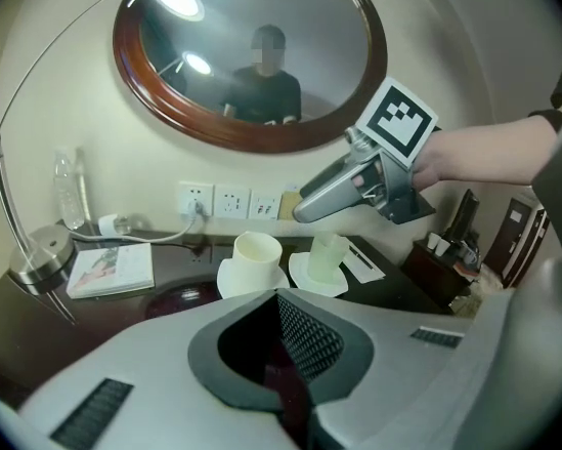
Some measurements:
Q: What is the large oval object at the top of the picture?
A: It is a mirror with a reddish-brown wooden frame.
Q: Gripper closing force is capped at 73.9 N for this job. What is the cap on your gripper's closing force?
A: The closing force is capped at 73.9 N.
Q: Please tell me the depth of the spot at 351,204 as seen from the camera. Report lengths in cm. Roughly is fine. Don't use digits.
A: sixteen centimetres
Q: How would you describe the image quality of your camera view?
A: Wide-angle distortion, slightly soft and hazy.
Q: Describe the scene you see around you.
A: A dark, glossy desk stands against a pale wall, with two cups on white saucers, a booklet, a lamp base and a clear plastic bottle on it. Above it are a row of wall sockets and an oval wood-framed mirror showing a person with a blurred face. On the right, an arm reaches in holding a grey gripper with a black-and-white marker, and a doorway is visible further back.
